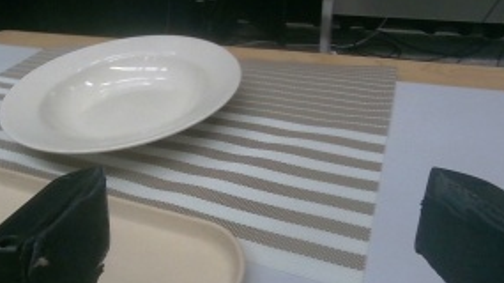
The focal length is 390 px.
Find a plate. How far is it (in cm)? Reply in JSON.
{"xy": [121, 92], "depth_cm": 38.8}
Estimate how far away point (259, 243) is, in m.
0.237
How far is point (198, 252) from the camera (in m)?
0.232
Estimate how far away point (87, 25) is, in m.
1.506
